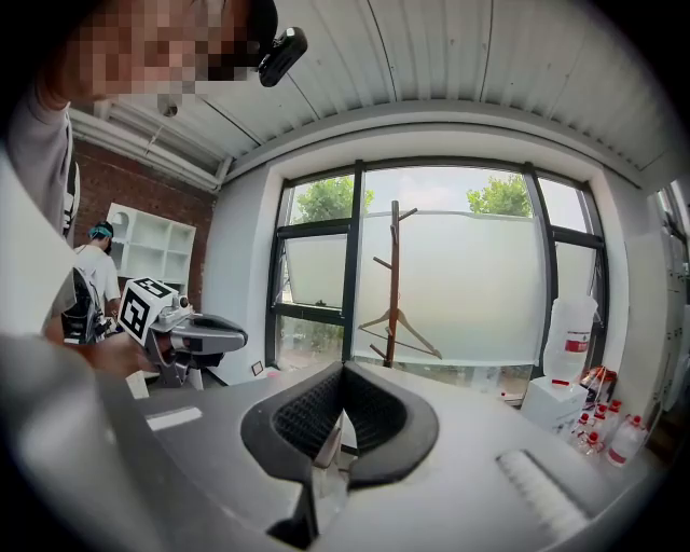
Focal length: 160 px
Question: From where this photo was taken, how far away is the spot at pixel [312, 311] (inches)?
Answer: 57 in.

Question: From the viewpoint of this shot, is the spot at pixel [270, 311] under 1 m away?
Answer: No.

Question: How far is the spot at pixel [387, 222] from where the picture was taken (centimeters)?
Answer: 138 cm.

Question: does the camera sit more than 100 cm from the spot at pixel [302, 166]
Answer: Yes.

